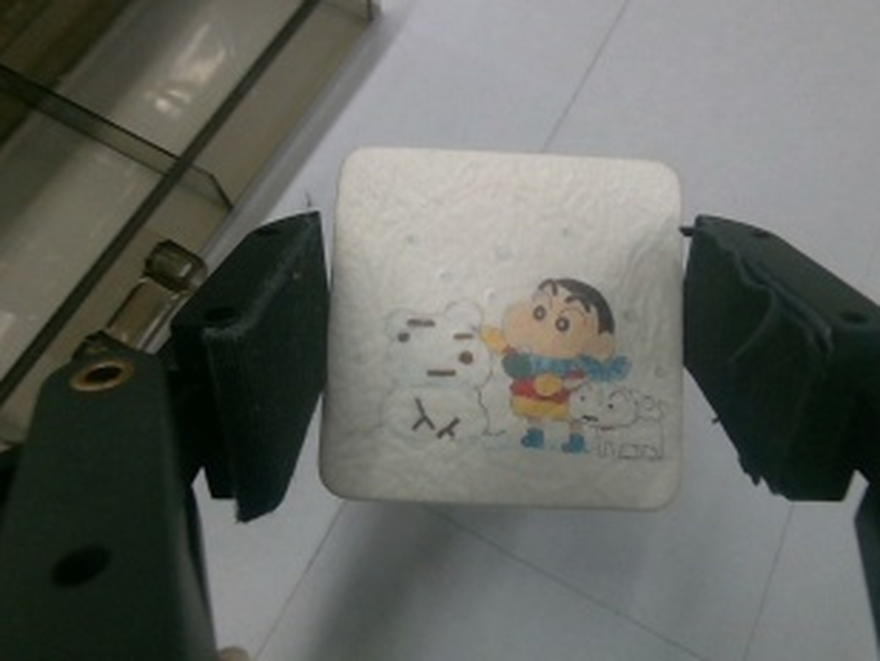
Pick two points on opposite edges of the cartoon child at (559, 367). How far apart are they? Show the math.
Actual size ≈ 1.6 cm
Edges: (510, 386), (614, 347)
Size in the image = √((614 - 510)² + (386 - 347)²) = 111 px
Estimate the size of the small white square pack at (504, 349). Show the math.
Actual size ≈ 5.2 cm
Edges: (498, 501), (513, 154)
Size in the image = √((513 - 498)² + (501 - 154)²) = 347 px
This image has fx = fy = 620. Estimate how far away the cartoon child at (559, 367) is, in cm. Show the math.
Distance = focal length × actual size / size in the image = 620 × 1.6 / 111 = 8.9 cm
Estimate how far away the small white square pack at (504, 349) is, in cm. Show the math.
Distance = focal length × actual size / size in the image = 620 × 5.2 / 347 = 9.3 cm
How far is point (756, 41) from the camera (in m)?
0.19
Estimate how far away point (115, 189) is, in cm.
16.4
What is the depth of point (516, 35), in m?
0.18
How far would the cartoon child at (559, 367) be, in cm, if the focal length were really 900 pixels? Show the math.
Distance = focal length × actual size / size in the image = 900 × 1.6 / 111 = 13.0 cm
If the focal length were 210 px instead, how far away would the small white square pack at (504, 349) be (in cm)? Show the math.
Distance = focal length × actual size / size in the image = 210 × 5.2 / 347 = 3.1 cm
